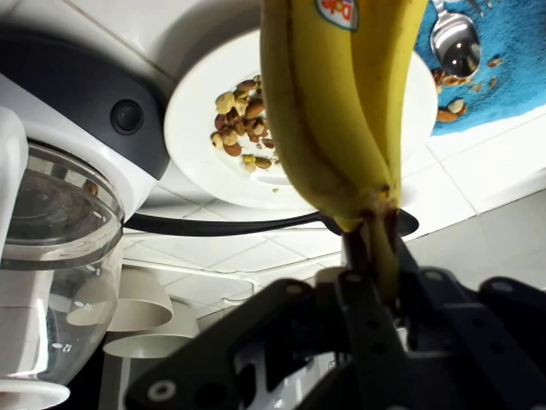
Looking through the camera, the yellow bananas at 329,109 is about 0.13 m away.
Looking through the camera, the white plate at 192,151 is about 0.34 m away.
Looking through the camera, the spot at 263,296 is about 0.12 m away.
